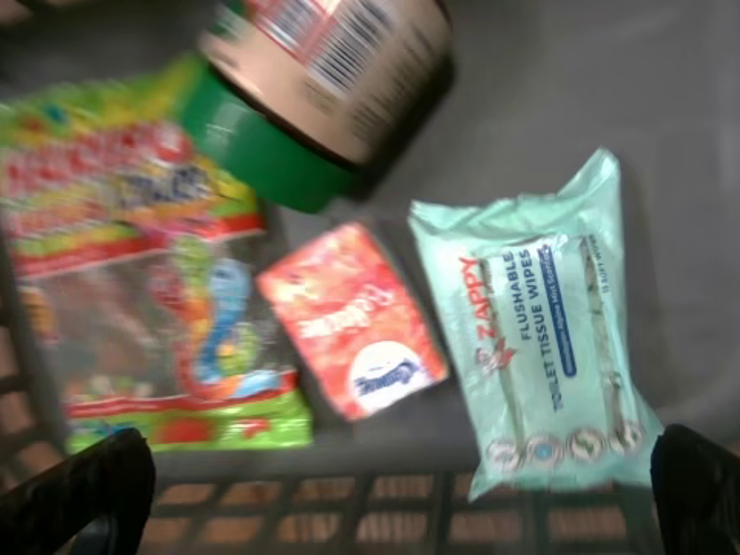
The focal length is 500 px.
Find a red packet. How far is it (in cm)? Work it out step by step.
Position in the image: (336, 293)
Opposite edges: (307, 245), (401, 398)
Size in pixels = sqrt((401 - 307)**2 + (398 - 245)**2) = 180 px
Real size ~ 7.3 cm
Depth = focal length * real size / size in pixels = 500 * 7.3 / 180 = 20.3 cm
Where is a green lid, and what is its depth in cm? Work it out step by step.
Position in the image: (247, 145)
Opposite edges: (187, 98), (331, 200)
Size in pixels = sqrt((331 - 187)**2 + (200 - 98)**2) = 176 px
Real size ~ 5.8 cm
Depth = focal length * real size / size in pixels = 500 * 5.8 / 176 = 16.5 cm
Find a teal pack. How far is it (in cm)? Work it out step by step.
Position in the image: (521, 256)
Opposite edges: (515, 199), (562, 490)
Size in pixels = sqrt((562 - 515)**2 + (490 - 199)**2) = 295 px
Real size ~ 11.4 cm
Depth = focal length * real size / size in pixels = 500 * 11.4 / 295 = 19.3 cm
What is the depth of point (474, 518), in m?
0.190
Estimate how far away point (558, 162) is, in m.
0.203
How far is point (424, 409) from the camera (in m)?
0.227
